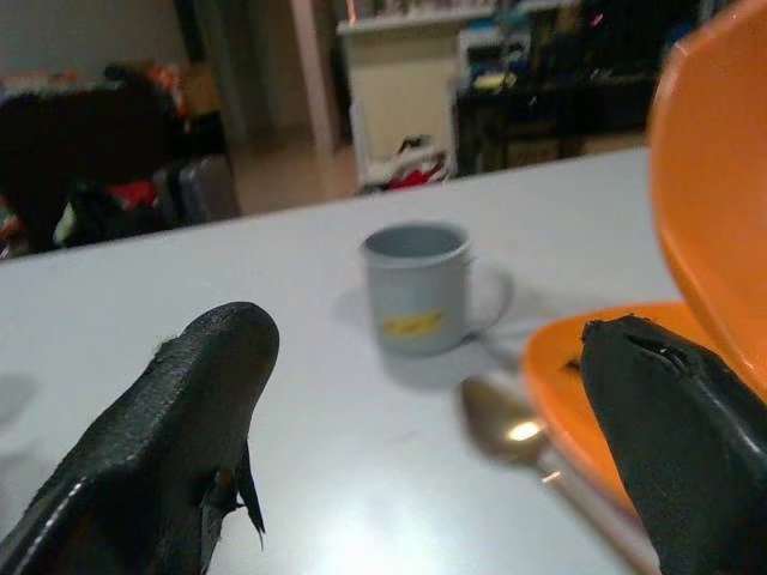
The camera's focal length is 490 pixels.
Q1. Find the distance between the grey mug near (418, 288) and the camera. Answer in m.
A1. about 0.34 metres

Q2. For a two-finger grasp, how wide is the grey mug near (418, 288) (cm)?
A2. about 7 centimetres

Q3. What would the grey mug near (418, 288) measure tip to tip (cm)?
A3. about 11 centimetres

